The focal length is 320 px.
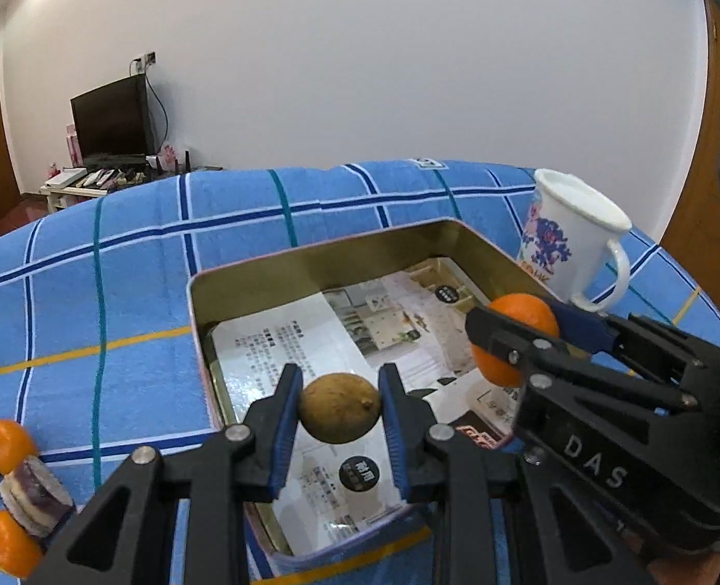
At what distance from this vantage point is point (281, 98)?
1.056 meters

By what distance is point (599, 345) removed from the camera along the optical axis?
118mm

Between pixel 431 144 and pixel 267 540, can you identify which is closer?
pixel 267 540

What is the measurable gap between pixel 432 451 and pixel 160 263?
21.1cm

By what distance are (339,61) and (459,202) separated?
99.3 cm

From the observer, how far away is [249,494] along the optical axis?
61 mm

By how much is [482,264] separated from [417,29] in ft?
3.365

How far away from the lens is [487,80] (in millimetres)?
828

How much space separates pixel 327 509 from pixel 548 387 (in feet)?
0.350

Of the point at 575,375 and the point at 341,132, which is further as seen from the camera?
the point at 341,132

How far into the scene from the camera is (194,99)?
43.80 inches

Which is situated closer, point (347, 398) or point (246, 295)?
point (347, 398)

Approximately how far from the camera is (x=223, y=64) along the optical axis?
0.986 m

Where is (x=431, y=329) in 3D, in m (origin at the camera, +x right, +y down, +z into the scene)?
(0.048, 0.025, 0.209)

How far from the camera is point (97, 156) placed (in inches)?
49.56

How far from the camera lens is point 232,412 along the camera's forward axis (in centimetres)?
14.8

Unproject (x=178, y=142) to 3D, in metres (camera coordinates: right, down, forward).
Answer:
(-0.900, -0.763, 1.269)

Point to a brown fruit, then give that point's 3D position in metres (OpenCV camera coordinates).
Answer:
(340, 408), at (-0.006, 0.037, 0.095)
